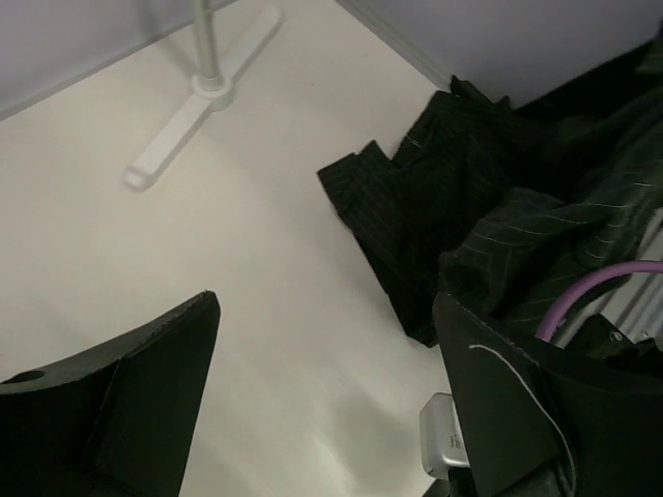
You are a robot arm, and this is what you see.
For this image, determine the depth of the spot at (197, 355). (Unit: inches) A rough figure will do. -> Approximately 5 inches.
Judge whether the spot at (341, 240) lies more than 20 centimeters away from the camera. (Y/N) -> Y.
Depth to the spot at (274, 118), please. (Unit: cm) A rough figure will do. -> The depth is 59 centimeters.
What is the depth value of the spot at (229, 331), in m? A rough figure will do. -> Somewhere near 0.47 meters.
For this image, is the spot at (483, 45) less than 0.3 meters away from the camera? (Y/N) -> N.
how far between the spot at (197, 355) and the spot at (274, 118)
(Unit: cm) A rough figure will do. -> About 52 centimeters apart.
